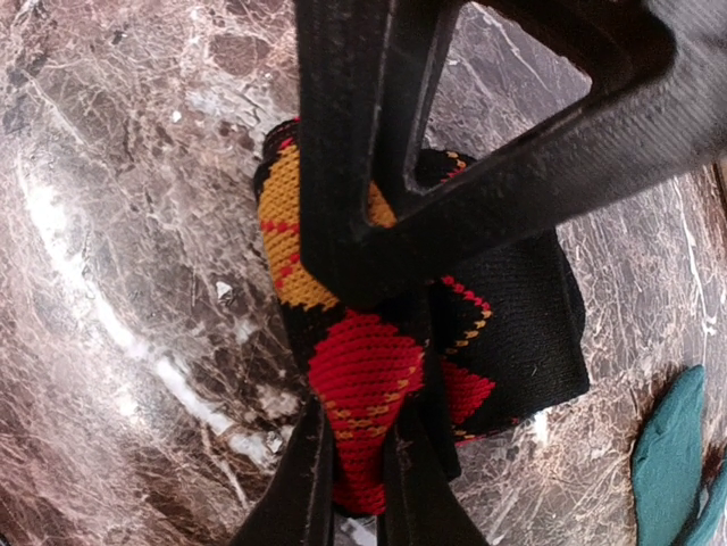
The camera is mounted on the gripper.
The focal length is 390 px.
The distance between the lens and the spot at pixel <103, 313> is 3in.
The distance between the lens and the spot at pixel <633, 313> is 6in.
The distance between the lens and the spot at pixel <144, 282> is 3in.
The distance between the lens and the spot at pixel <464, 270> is 4in.
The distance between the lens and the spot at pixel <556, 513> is 5in.
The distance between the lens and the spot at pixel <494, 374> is 4in.
